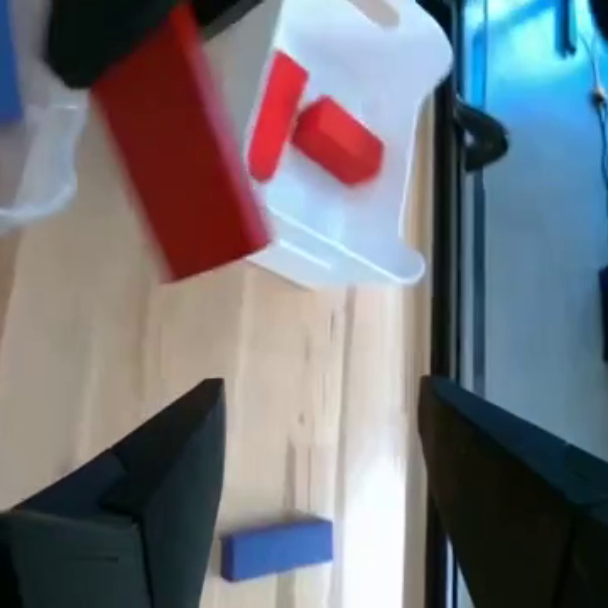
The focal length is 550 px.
If you measured the red bar block at (336, 141) with a tape, what would you get along its longest side in cm? Round it. Just the number. Answer: 7
distance camera the blue block at (284, 548)
Use cm. Round it. Just the number. Answer: 33
Check whether the width of the red bar block at (336, 141) is under 5 centimeters. (yes/no) Answer: Yes.
Does the blue block at (284, 548) fit in 4 centimeters of space side to side? (yes/no) Answer: Yes.
If I drew a straight line from the blue block at (284, 548) to the red bar block at (336, 141), how long would it be in cm? Round it. Just the number. Answer: 26
